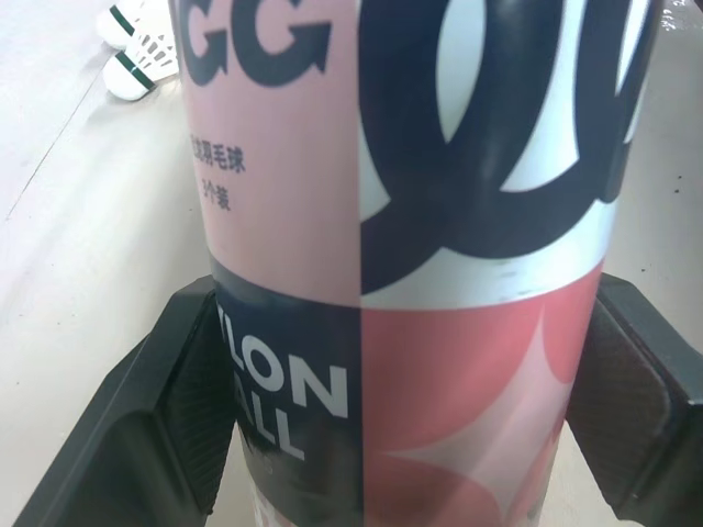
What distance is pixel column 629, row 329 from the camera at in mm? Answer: ~62 mm.
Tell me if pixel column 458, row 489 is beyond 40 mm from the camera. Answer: Yes.
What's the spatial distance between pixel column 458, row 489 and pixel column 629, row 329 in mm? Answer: ~33 mm.
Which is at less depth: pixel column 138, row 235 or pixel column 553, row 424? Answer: Pixel column 553, row 424.
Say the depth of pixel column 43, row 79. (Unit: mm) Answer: ~303 mm.
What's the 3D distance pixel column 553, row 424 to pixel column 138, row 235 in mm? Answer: ~201 mm.
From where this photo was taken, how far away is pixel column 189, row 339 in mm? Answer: ~64 mm.
